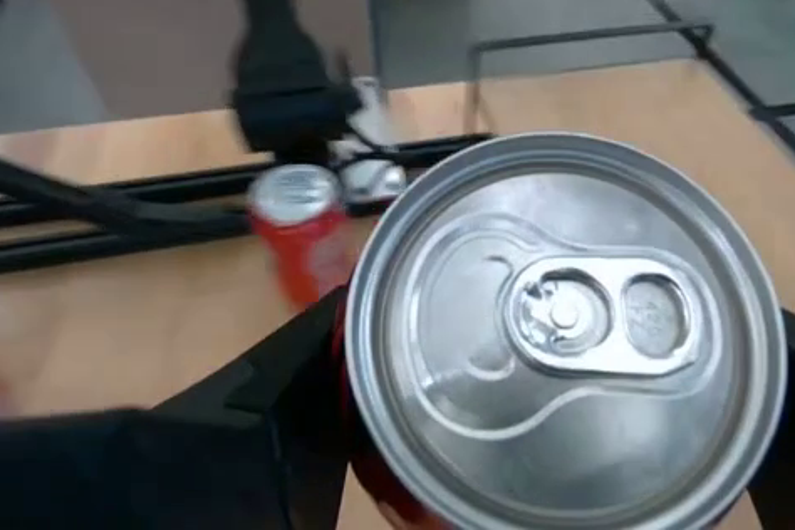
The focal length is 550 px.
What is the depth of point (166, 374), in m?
0.408
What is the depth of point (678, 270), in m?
0.081
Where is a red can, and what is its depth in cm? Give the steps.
Pixel: (296, 197)
Opposite edges: (269, 242), (345, 223)
Apparent span = sqrt((345 - 269)^2 + (242 - 223)^2) = 78 px
True span ≈ 5.2 cm
Distance from the camera = focal length * true span / apparent span = 550 * 5.2 / 78 = 36.7 cm
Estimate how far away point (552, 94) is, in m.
0.420
